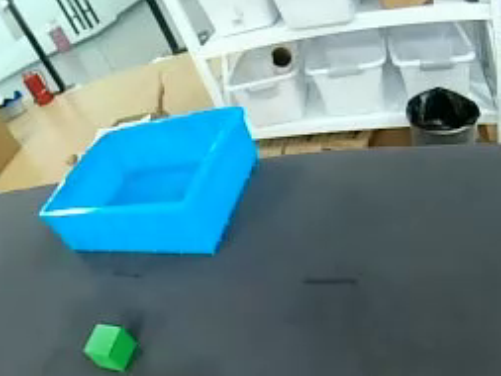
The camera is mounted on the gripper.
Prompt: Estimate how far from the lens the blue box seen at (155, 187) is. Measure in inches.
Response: 21.5 inches

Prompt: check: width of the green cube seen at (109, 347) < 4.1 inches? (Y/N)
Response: Y

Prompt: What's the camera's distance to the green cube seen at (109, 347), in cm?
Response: 34.7 centimeters

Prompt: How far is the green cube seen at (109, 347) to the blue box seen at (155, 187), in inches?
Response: 10.3 inches

